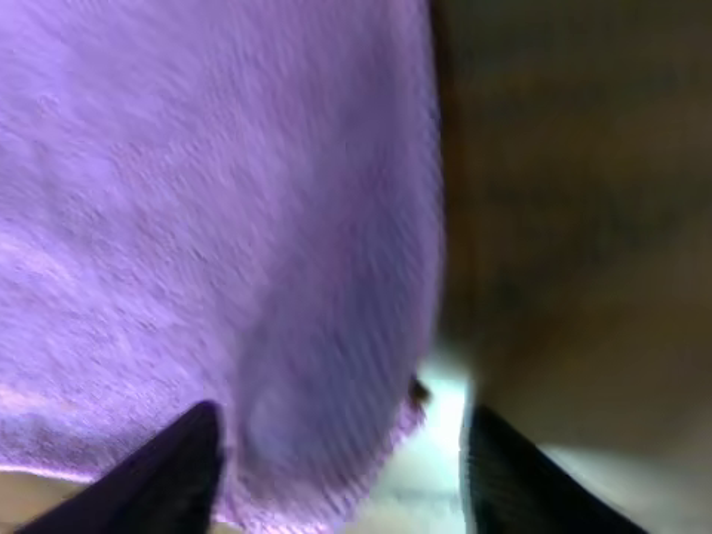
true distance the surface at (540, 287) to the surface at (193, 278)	7 centimeters
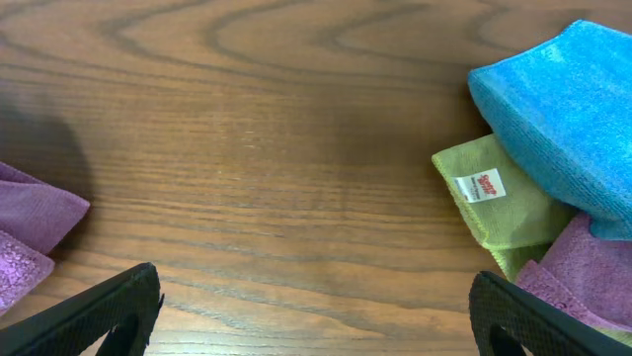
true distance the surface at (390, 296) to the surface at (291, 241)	8 centimeters
